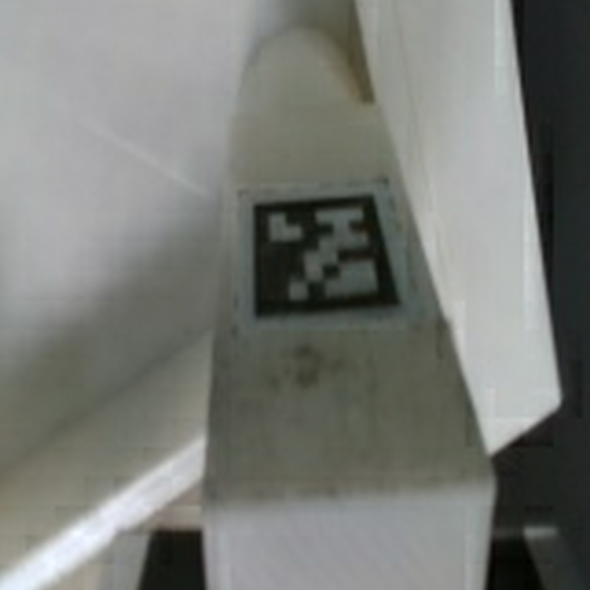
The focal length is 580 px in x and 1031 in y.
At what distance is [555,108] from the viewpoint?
0.149 meters

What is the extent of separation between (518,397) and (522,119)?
4.2cm

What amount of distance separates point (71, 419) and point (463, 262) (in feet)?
0.372

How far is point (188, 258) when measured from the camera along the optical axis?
0.513 ft

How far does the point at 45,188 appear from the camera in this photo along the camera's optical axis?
0.149m

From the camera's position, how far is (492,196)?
0.124 metres

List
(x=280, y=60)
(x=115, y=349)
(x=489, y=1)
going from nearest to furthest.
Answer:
(x=489, y=1) → (x=280, y=60) → (x=115, y=349)

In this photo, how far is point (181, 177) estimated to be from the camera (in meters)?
0.150

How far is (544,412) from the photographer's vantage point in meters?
0.143

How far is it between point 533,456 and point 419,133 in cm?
9.2

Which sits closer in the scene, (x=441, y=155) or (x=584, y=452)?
(x=441, y=155)

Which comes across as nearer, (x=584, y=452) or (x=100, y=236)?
(x=100, y=236)

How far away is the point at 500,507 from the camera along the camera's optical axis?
0.619 ft

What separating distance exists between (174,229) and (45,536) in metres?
0.056

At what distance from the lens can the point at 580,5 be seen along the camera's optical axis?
0.141m

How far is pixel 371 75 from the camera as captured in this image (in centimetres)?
11.8

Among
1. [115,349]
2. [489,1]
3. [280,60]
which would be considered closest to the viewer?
[489,1]

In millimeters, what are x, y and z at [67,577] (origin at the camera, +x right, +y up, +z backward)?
(-60, -42, -154)

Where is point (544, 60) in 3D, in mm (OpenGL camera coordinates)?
(63, 33, -145)

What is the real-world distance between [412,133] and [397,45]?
0.011 meters

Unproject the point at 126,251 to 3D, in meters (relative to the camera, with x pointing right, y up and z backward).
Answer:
(-0.045, 0.007, -0.155)

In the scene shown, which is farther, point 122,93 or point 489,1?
point 122,93

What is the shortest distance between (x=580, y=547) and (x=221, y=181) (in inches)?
5.48
